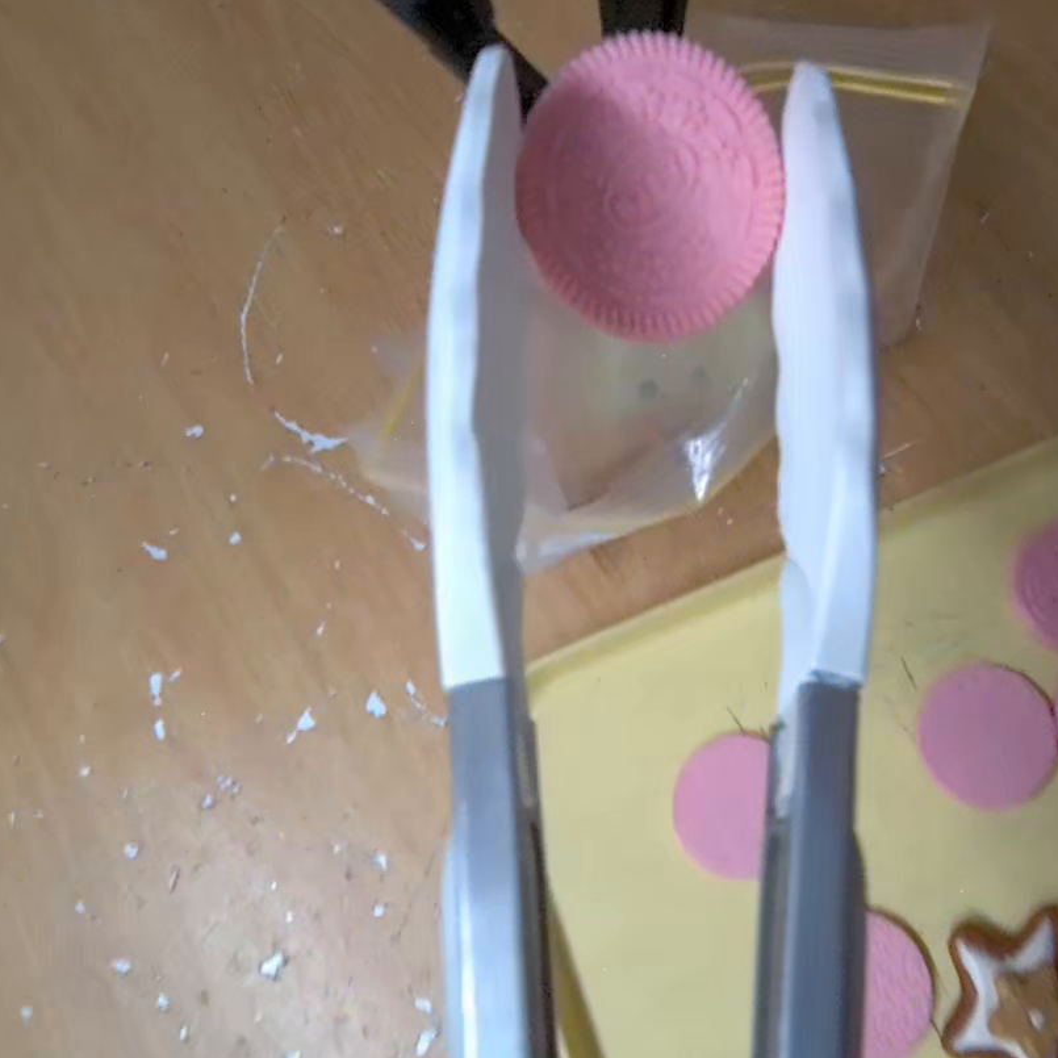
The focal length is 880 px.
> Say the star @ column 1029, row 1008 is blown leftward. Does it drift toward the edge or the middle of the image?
the middle
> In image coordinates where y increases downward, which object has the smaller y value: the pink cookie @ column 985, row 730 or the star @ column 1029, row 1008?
the pink cookie
